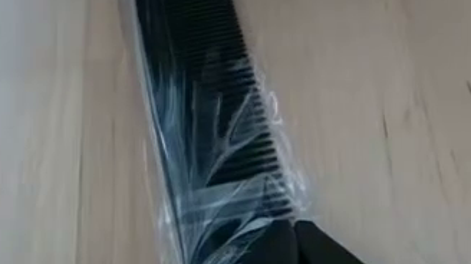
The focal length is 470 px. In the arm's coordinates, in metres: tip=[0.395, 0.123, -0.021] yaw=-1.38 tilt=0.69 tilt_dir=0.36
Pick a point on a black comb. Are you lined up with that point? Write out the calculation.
Black comb: pixel (227, 187)
Where the gripper would land if lowered vertically: (297, 243)
Offset right in the image ≈ -0.015 m
Offset up in the image ≈ 0.011 m
Image right, in the arm's axes = (cos(yaw), sin(yaw)) = (cos(-1.38), sin(-1.38)) = (0.190, -0.982)
Image up, in the arm's axes = (-sin(yaw), cos(yaw)) = (0.982, 0.190)
Move = offset right · image right + offset up · image up = -0.015 · (0.190, -0.982) + 0.011 · (0.982, 0.190) = (0.008, 0.017) m
Target = tip + move = (0.395, 0.123) + (0.008, 0.017) = (0.403, 0.140) m
Length of the move = √(0.008² + 0.017²) = 0.019 m
Lined up (within 0.02 m)? 0.019 < 0.02, so yes
